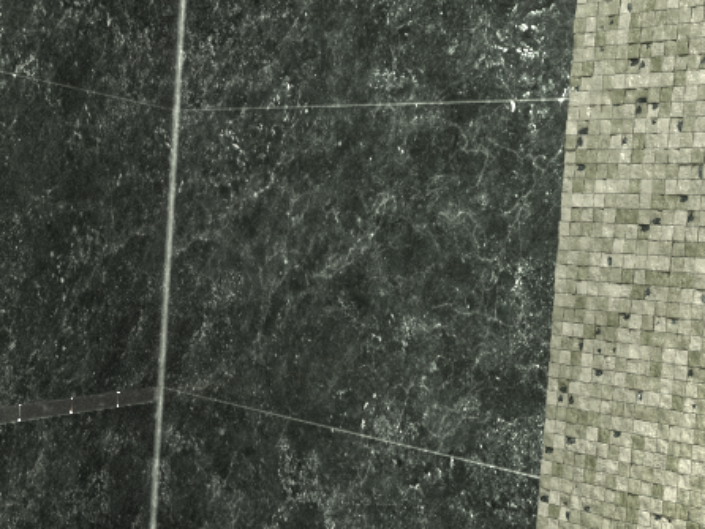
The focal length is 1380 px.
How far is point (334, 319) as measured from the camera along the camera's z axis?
2377 mm

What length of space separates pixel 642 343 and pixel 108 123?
1.16 metres

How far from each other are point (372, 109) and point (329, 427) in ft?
1.79

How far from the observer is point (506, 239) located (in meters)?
2.07

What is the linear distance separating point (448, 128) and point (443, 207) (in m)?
0.12

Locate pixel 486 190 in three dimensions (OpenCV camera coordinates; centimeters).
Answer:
(20, -11, 211)

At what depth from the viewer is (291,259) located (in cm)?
248

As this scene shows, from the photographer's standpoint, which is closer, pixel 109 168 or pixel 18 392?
pixel 18 392

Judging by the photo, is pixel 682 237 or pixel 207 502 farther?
pixel 207 502

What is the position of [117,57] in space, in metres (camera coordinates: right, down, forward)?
(-0.42, -0.37, 2.59)

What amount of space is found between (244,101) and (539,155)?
76 cm

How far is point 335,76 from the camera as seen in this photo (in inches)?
94.5

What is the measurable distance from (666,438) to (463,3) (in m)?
0.76

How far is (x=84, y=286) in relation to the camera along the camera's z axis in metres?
2.54

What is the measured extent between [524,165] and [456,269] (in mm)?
207

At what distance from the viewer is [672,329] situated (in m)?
1.82

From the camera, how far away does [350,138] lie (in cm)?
236

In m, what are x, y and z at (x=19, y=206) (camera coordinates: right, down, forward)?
(-0.55, -0.09, 2.36)

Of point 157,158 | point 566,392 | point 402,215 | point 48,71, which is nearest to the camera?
point 566,392

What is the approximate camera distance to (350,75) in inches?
93.4

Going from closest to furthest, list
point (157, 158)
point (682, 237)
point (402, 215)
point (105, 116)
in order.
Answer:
point (682, 237)
point (402, 215)
point (105, 116)
point (157, 158)

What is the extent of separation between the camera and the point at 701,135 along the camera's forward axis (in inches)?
70.8

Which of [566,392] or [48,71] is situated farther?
[48,71]
